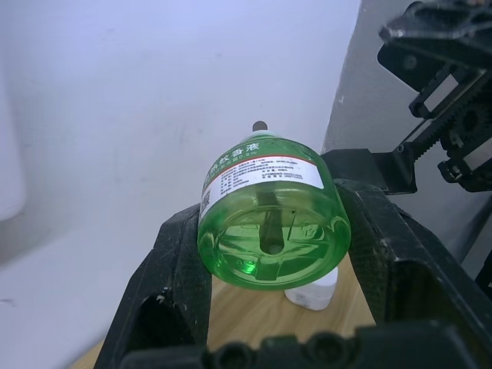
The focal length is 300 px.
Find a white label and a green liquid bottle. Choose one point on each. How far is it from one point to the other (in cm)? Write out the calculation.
White label: at (267, 168), depth ≈ 8.3 cm
Green liquid bottle: at (274, 227), depth ≈ 8.2 cm
Offset in the image plane ≈ 1.6 cm
Depth offset = 8.3 - 8.2 = 0.1 cm
Straight-line distance = sqrt(offset in the image plane^2 + depth offset^2) = sqrt(1.6^2 + 0.1^2) = 1.6 cm
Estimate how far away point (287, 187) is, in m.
0.08
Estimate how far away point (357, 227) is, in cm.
8.0
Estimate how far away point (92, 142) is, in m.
0.28
